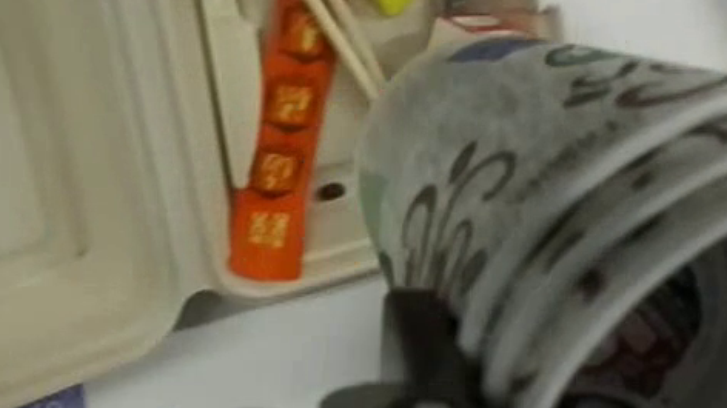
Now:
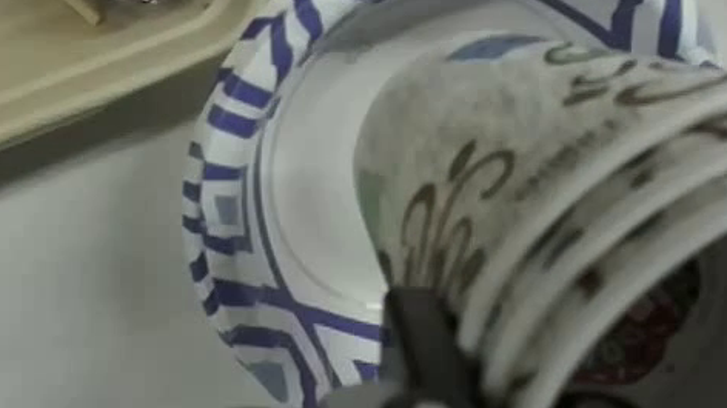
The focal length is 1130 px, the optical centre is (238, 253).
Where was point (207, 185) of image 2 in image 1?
hidden
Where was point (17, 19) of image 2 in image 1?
hidden
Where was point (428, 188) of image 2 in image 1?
moved
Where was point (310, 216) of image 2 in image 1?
hidden
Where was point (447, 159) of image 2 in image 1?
moved
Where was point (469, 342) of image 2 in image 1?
on the gripper
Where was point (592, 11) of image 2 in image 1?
out of view
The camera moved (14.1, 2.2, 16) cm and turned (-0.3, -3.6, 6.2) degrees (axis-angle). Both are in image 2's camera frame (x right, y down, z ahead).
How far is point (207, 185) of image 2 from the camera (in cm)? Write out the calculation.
Match in image 1: hidden, so can't triangulate
Estimated depth ~ 28.1 cm
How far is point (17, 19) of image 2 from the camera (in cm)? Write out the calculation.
Match in image 1: hidden, so can't triangulate
Estimated depth ~ 29.3 cm
